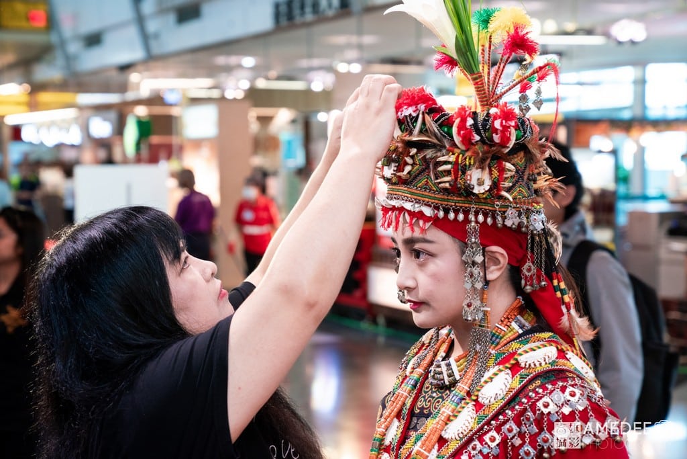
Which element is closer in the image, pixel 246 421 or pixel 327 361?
pixel 246 421

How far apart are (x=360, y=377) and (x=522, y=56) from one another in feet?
17.5

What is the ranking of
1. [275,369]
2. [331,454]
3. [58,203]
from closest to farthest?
[275,369] → [331,454] → [58,203]

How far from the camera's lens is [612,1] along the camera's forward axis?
6.55m

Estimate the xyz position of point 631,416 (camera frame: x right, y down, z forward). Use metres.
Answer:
(0.95, 0.61, 2.63)

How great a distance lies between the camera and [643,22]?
6688 mm

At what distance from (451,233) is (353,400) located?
4.64 meters

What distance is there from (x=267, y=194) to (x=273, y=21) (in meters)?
2.31

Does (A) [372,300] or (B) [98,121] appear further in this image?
(B) [98,121]

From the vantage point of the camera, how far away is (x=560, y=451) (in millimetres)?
1361

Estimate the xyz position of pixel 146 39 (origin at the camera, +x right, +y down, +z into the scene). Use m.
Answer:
(-3.28, -3.16, 13.33)

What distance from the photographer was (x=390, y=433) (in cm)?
167

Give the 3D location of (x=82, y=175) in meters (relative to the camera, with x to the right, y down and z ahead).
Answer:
(-1.56, -0.32, 4.78)

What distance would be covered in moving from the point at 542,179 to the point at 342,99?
7.92 meters

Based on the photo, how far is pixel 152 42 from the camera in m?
13.3

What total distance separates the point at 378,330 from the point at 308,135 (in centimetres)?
296

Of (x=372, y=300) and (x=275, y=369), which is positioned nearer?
(x=275, y=369)

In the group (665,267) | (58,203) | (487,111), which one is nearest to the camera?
(487,111)

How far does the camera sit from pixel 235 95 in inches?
518

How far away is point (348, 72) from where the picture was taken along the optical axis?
9227 millimetres

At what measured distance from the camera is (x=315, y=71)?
32.6 feet

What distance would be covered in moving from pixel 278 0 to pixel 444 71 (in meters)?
8.52

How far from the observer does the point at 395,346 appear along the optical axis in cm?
783
